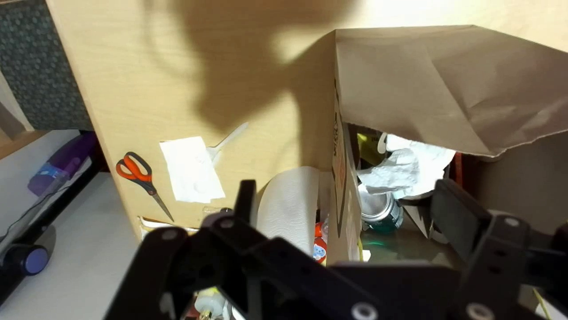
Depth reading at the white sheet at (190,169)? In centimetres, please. ~74.2 cm
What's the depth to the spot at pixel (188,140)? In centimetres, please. ~70.0 cm
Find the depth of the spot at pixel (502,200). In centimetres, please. ~35.5 cm
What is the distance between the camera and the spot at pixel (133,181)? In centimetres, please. ~78.1 cm
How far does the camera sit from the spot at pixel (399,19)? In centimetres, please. ~52.6 cm
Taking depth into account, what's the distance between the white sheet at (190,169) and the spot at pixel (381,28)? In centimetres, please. ~48.9 cm
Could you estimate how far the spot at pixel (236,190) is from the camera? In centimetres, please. ~76.1 cm
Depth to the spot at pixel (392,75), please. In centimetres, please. ~32.3 cm
